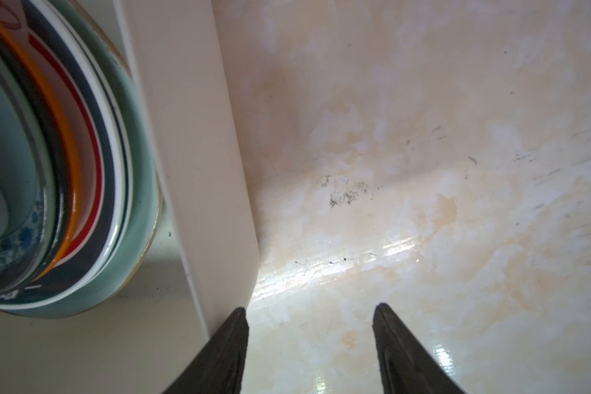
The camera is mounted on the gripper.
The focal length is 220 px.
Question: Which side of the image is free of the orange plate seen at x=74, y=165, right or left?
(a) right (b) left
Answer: (a) right

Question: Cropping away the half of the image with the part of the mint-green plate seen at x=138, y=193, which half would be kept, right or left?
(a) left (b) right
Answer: (b) right

